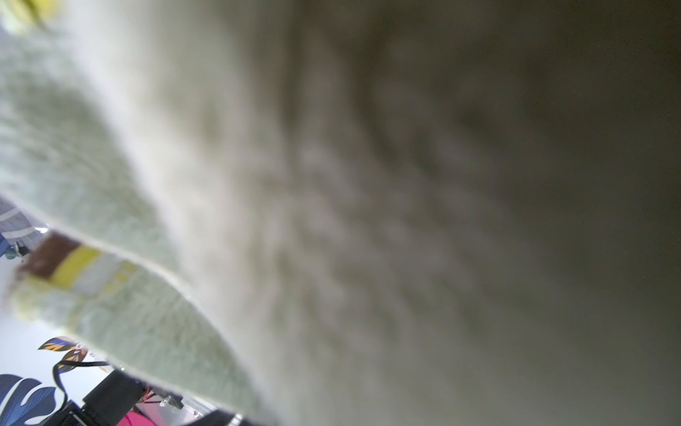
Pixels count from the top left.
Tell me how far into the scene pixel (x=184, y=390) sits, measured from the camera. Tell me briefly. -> Close to 0.077 meters.
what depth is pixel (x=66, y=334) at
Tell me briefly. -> That's 0.069 meters.
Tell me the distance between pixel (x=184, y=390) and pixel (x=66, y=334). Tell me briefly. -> My estimate is 0.037 meters.
